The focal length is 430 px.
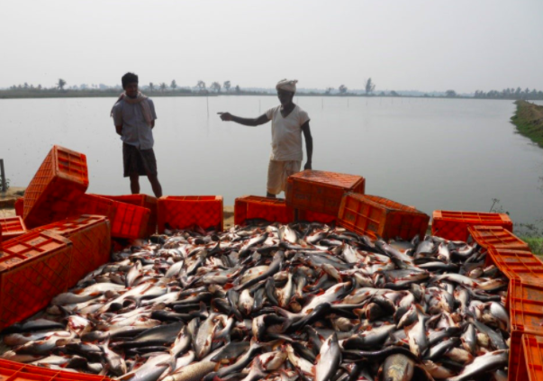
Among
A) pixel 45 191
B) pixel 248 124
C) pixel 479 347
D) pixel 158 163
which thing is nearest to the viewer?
pixel 479 347

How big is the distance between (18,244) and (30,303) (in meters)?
0.63

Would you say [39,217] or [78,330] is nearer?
[78,330]

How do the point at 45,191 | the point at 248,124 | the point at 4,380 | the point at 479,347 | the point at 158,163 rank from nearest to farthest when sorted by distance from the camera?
the point at 4,380 < the point at 479,347 < the point at 45,191 < the point at 248,124 < the point at 158,163

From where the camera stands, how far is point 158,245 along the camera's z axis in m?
5.93

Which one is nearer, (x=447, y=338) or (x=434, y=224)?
(x=447, y=338)

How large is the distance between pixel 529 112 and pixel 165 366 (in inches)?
2580

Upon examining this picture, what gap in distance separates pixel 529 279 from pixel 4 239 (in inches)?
216

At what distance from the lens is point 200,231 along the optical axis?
21.3 feet

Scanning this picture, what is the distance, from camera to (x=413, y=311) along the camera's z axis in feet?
12.1

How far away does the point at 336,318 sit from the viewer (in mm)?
3764

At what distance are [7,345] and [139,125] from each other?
4552mm

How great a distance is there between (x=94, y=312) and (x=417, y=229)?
13.2 ft

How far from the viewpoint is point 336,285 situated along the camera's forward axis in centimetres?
421

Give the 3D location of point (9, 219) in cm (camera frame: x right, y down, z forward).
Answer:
(-329, 36, 538)

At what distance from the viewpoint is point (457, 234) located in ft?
19.8

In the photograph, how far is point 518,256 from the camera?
4664 millimetres

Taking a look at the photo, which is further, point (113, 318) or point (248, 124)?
point (248, 124)

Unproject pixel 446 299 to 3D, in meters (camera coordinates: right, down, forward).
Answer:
(1.67, 1.04, 4.10)

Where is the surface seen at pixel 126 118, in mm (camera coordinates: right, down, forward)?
(-2558, -1271, 7562)

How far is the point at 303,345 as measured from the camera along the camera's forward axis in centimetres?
345

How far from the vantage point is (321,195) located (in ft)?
20.5

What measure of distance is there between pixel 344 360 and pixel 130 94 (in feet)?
19.3
